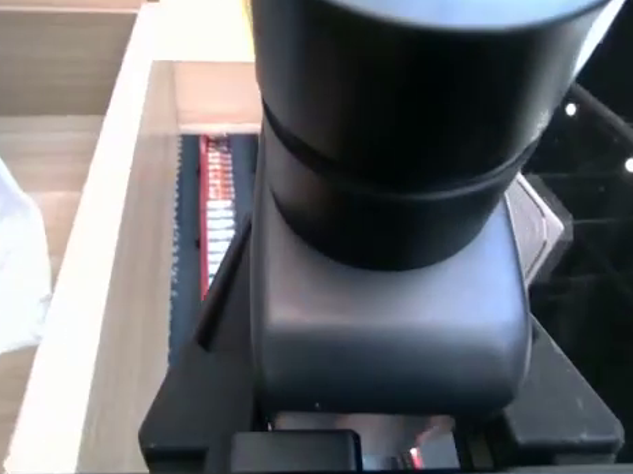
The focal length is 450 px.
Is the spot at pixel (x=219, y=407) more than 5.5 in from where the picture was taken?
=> no
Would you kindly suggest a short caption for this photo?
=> Black device beside light wooden compartments
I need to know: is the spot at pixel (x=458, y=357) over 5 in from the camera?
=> no
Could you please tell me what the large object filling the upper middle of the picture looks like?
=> A black cylindrical object
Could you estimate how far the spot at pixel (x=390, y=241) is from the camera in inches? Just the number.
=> 2.5
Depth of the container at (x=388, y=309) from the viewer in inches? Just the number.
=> 2.6
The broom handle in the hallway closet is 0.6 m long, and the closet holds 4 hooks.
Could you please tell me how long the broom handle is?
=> 0.6 m
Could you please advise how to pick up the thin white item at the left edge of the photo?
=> Pinch it gently
